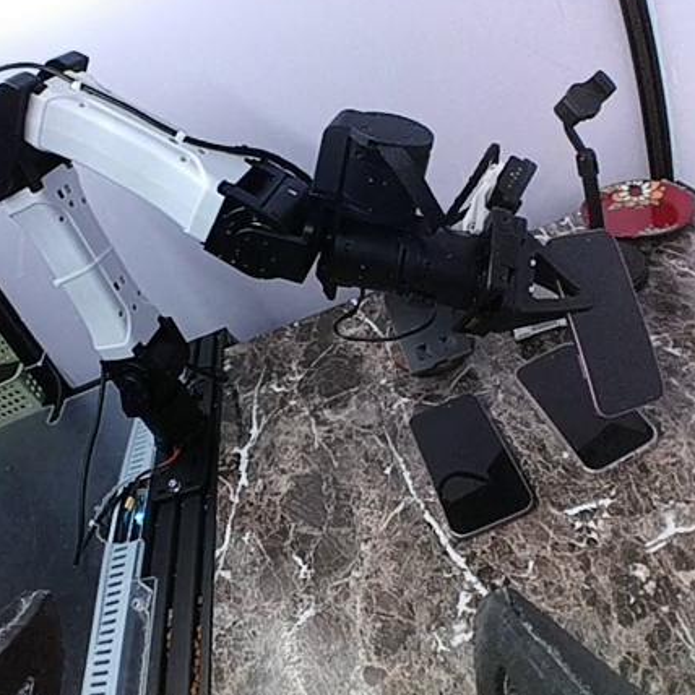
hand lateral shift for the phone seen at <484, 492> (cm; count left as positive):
-17.2
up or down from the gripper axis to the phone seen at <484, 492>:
down
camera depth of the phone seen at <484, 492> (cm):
40.9
